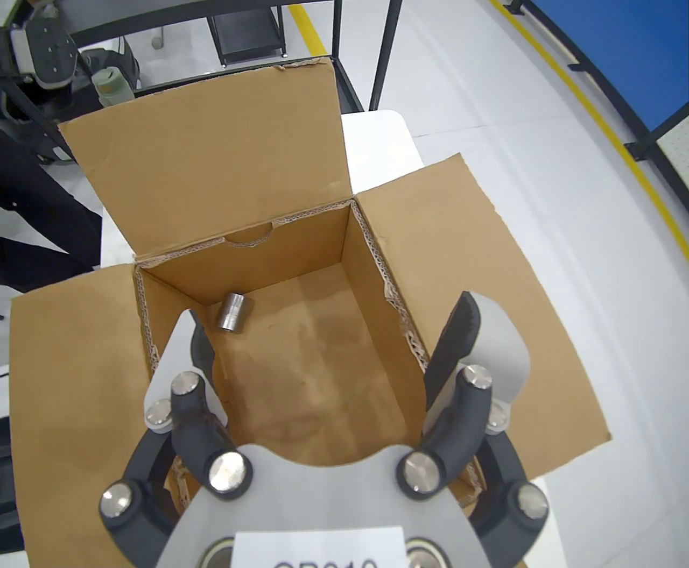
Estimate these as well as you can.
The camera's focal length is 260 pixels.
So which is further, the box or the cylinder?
The cylinder.
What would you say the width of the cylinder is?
0.037 m.
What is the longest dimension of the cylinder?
0.054 m.
